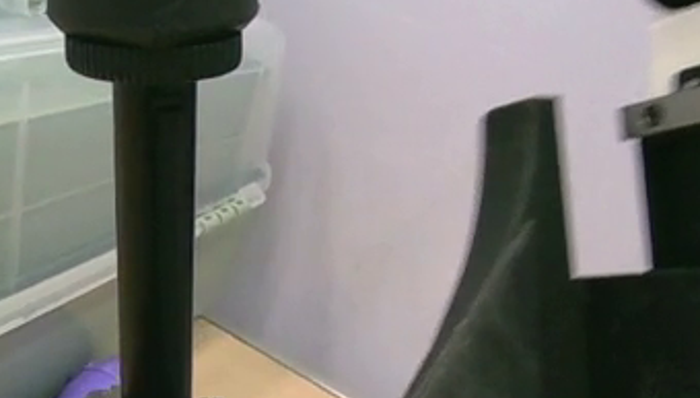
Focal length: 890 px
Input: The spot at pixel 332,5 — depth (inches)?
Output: It's about 24.6 inches away.
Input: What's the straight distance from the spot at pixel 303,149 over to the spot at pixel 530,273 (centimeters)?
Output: Just about 42.2 centimeters.
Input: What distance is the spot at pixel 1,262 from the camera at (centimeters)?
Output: Roughly 36.6 centimeters.
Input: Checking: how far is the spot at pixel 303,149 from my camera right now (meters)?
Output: Looks like 0.648 meters.
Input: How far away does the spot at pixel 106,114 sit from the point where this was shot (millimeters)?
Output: About 410 millimeters.
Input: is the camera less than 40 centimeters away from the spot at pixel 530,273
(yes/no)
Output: yes
